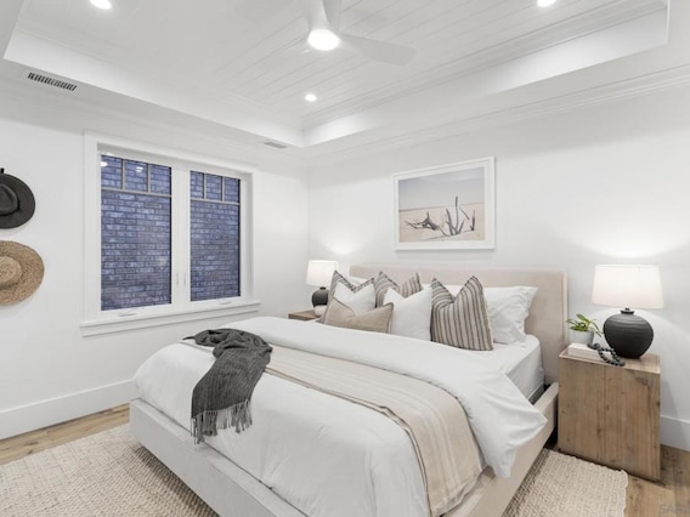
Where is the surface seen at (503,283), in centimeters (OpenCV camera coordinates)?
(132, 21, 305)

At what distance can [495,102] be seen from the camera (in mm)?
2868

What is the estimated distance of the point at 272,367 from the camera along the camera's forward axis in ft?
6.62

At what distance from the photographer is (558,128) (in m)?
2.90

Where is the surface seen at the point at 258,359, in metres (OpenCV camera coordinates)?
(-0.48, 0.56, 2.10)

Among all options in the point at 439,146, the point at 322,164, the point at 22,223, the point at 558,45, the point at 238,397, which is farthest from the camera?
the point at 322,164

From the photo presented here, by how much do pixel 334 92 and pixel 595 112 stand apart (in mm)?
2077

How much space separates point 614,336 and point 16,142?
4.34 m

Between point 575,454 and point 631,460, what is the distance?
298 millimetres

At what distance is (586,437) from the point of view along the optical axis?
2301 mm

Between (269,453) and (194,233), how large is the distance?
113 inches

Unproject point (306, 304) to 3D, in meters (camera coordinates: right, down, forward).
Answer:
(-0.48, 0.59, 4.84)

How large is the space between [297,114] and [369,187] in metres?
1.09

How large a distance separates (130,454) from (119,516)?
0.63 metres

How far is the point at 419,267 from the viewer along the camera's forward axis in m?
3.64

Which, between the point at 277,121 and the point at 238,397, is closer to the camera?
the point at 238,397

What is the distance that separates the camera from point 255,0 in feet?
7.04

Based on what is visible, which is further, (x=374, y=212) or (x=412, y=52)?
(x=374, y=212)

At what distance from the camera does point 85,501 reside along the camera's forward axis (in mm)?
2081

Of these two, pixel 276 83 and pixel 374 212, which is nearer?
pixel 276 83

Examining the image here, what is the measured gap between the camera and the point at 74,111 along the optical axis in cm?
306

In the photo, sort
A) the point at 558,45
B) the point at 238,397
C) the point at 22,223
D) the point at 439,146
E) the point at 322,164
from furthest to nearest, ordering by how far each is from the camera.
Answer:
the point at 322,164
the point at 439,146
the point at 22,223
the point at 558,45
the point at 238,397

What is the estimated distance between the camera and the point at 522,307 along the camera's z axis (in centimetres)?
274
